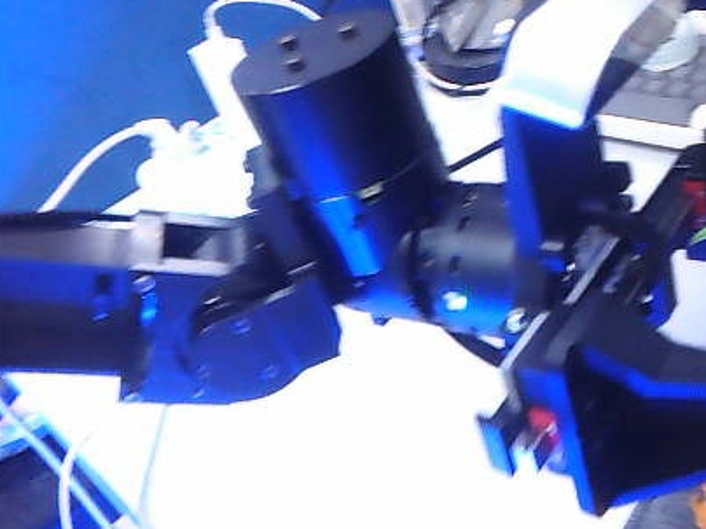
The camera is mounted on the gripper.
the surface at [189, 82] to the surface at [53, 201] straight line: 0.179 meters
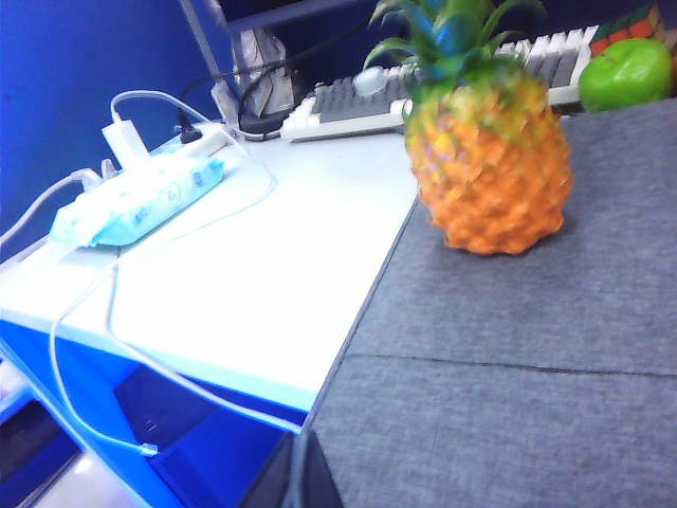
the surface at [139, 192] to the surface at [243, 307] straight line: 0.300 meters
